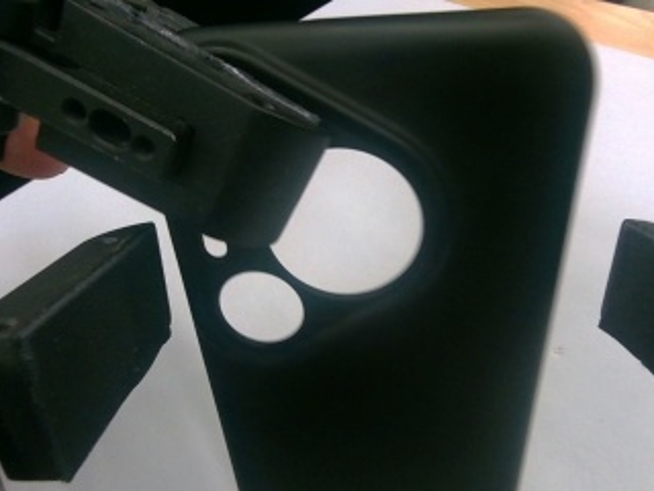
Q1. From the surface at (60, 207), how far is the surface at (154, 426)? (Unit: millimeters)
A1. approx. 222 mm

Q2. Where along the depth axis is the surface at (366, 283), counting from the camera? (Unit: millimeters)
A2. approx. 261 mm

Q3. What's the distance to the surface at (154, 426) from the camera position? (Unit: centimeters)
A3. approx. 23.7 cm

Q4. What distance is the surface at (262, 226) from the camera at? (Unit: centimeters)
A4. approx. 7.4 cm

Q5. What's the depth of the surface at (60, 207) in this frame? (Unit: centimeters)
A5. approx. 37.1 cm

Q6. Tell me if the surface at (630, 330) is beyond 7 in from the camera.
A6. no

